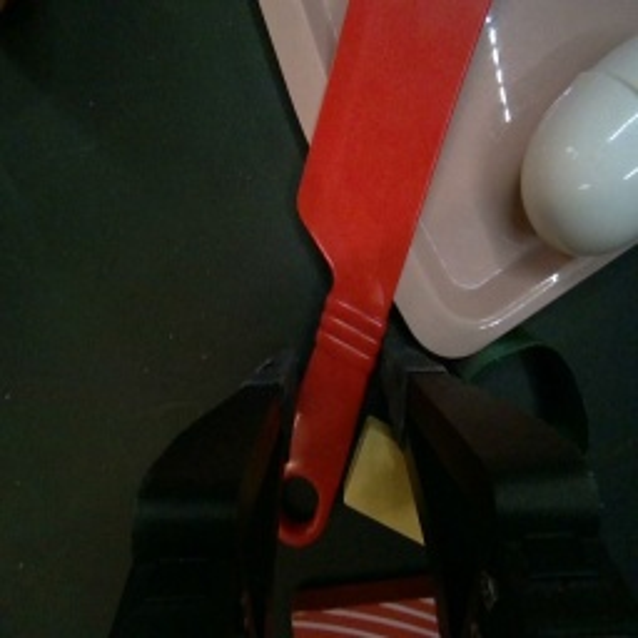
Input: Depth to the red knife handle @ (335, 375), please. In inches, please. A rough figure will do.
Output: 5 in.
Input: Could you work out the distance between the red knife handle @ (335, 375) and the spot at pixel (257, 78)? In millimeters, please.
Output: 83 mm.
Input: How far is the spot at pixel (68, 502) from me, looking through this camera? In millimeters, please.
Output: 162 mm.
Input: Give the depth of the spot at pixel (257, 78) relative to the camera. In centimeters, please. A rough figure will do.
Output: 14 cm.
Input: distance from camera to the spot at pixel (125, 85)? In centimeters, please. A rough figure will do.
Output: 14 cm.
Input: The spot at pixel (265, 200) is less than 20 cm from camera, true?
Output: Yes.
